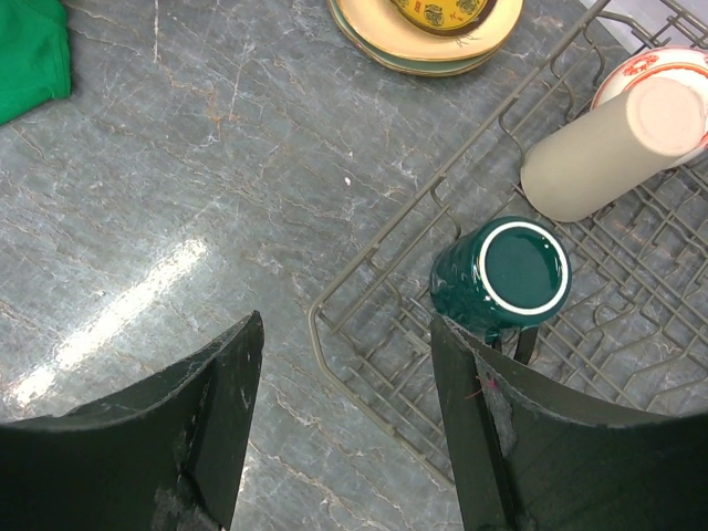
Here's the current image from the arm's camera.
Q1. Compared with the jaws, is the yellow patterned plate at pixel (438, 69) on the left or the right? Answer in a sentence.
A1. That's right.

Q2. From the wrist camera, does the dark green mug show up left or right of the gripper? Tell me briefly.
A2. Right, no doubt.

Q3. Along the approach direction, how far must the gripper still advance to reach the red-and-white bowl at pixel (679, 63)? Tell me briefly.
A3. 28.9cm from the fingertips.

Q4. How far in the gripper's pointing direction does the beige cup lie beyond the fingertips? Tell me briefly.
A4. 18.1cm more.

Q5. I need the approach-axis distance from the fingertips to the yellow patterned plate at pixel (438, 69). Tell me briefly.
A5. Around 32.8cm to go.

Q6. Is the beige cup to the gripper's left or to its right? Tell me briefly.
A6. From what I can see, right.

